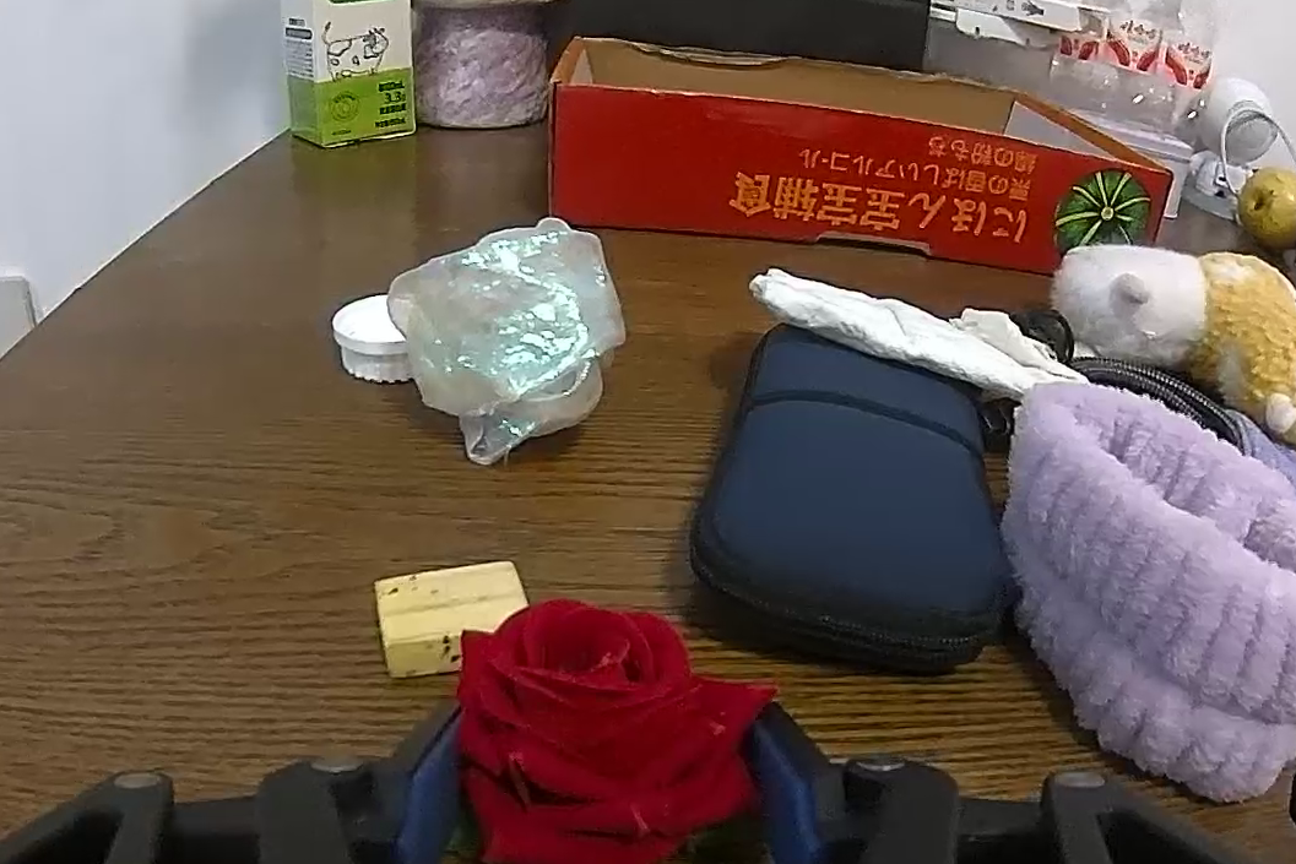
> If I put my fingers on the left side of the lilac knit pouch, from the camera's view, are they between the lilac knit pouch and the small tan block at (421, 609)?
yes
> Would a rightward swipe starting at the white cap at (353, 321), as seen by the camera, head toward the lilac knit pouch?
yes
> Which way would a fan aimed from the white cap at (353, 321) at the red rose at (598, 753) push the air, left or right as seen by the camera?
right
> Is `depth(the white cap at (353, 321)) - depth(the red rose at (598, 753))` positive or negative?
positive
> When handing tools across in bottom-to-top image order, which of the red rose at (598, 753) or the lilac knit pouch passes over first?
the red rose
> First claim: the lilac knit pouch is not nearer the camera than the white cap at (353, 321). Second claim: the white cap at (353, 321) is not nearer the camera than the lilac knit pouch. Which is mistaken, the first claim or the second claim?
the first claim
